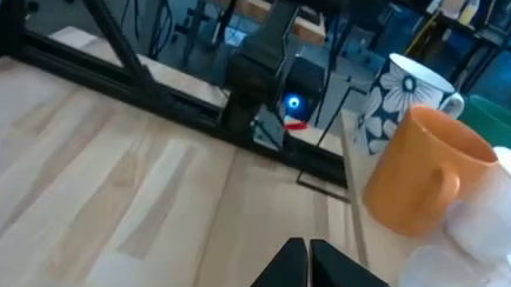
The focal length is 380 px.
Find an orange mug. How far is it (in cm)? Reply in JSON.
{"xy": [437, 160], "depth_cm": 30.0}
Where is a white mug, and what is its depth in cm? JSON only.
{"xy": [502, 220], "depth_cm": 33.6}
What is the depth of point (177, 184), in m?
0.508
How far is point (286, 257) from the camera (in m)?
0.092
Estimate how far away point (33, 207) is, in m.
0.392
